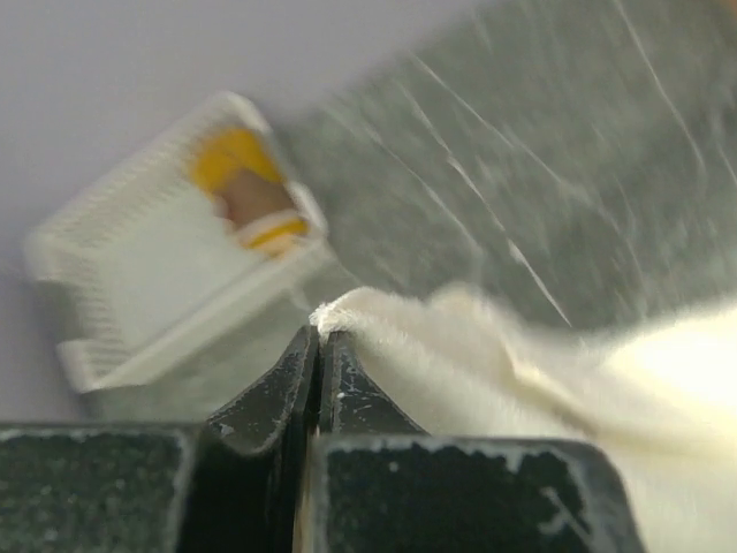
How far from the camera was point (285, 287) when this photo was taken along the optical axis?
1.781ft

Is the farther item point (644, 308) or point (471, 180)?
point (471, 180)

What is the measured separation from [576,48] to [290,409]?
0.608 m

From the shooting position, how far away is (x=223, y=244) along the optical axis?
1.941ft

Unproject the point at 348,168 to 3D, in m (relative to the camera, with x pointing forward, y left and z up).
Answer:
(0.588, 0.024, 0.127)

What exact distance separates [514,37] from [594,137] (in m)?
0.159

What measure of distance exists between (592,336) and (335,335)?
414 millimetres

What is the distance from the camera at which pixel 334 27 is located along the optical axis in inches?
21.03

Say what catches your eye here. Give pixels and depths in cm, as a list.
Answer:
- white lattice basket (149, 301): 59.4 cm

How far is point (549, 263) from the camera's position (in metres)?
0.508

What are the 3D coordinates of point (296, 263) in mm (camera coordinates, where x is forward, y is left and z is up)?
(503, 73, 13)

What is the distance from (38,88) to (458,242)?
429 mm

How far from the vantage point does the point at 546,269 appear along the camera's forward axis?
0.507 m

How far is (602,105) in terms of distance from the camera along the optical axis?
0.541 metres

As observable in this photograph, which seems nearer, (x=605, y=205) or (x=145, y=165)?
(x=605, y=205)

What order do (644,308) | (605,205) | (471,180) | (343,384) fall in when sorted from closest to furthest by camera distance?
(343,384), (644,308), (605,205), (471,180)

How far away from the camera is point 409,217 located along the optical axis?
0.555 metres

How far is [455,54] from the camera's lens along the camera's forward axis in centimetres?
59.8
